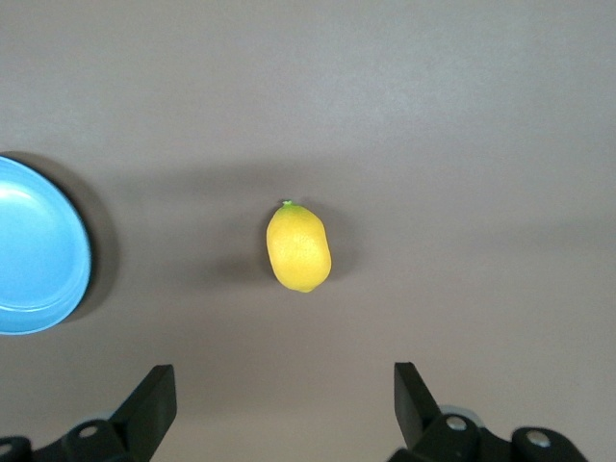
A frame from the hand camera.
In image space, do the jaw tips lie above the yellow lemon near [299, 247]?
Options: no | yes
no
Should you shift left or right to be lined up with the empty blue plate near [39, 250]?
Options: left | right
left
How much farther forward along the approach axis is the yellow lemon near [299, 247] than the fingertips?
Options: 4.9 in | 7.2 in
7.2 in
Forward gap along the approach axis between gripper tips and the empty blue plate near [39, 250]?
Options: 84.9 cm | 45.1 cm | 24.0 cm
24.0 cm
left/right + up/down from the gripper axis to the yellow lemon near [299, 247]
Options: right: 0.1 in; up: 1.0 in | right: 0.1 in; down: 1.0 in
right: 0.1 in; up: 1.0 in
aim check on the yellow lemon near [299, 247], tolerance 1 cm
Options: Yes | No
No
